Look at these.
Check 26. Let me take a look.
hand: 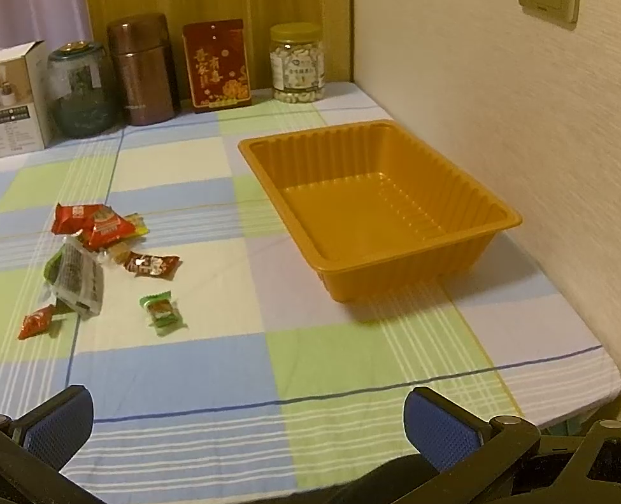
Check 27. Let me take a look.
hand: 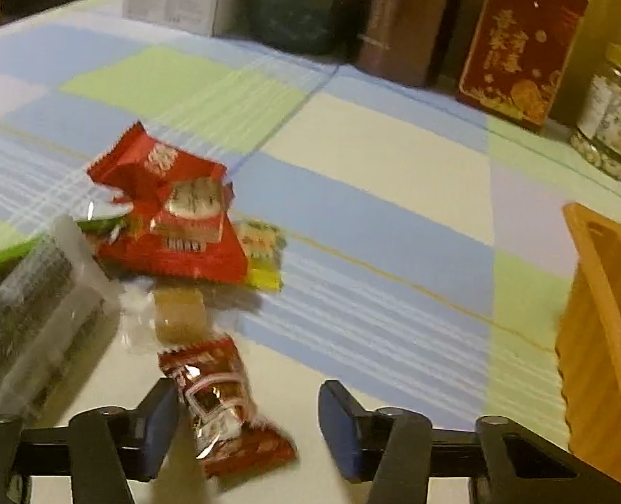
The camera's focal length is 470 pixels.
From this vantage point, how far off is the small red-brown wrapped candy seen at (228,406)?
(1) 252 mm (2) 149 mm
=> 2
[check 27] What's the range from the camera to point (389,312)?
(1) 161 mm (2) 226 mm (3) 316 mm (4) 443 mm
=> 2
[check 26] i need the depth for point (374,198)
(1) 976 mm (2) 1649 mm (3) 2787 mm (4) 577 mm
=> 4
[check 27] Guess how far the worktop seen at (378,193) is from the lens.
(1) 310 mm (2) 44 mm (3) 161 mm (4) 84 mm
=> 1
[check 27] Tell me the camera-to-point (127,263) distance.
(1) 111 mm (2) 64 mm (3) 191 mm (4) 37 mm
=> 3
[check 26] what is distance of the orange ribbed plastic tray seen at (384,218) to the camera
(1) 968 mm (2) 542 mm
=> 2
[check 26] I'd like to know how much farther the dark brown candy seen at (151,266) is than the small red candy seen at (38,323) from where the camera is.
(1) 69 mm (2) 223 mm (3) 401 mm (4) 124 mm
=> 1
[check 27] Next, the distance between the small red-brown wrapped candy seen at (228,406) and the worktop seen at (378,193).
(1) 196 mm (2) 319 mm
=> 1
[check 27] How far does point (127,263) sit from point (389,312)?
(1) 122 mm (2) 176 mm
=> 1
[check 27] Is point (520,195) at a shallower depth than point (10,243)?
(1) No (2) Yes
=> 1
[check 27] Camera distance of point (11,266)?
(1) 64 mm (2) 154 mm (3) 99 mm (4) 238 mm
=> 2
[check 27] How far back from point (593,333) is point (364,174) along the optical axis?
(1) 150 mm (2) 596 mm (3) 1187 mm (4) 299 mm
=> 1
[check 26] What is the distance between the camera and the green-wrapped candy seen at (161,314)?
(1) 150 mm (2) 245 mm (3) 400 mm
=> 3
